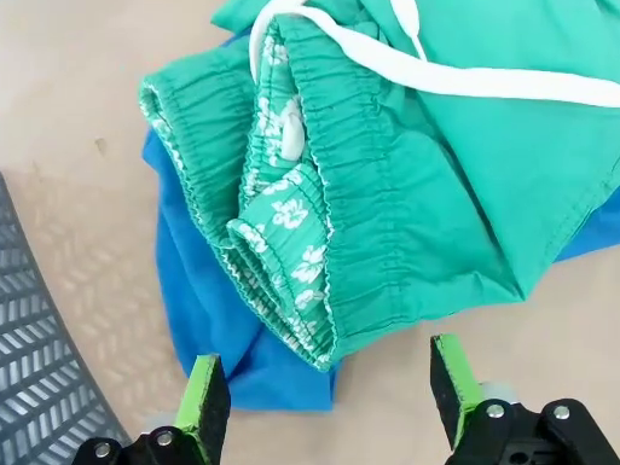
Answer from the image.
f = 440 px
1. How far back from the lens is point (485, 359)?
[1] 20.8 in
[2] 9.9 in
2
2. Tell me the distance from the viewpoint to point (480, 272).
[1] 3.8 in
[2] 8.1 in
2
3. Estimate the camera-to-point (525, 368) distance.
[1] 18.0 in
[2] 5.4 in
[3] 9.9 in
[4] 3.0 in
3
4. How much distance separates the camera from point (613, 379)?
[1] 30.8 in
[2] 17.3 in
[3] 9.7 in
3
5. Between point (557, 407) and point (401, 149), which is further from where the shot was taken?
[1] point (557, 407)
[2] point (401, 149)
2
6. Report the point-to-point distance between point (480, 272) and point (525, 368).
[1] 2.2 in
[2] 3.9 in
2
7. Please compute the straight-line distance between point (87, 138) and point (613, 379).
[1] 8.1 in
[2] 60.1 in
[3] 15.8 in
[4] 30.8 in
3
